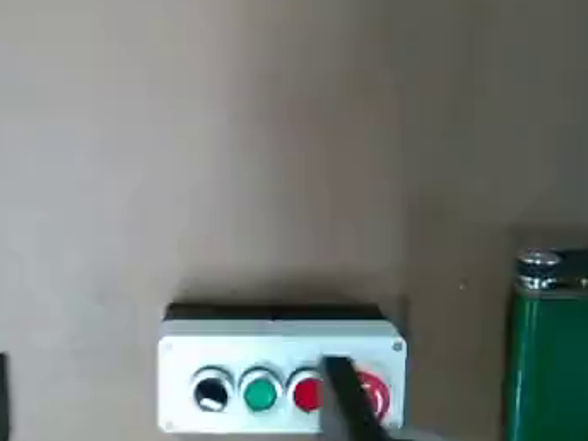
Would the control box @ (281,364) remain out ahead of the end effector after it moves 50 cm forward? No
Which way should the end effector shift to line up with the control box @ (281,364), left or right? Right
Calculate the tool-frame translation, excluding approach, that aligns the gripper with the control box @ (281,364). Right by 5.7 cm, then down by 12.6 cm
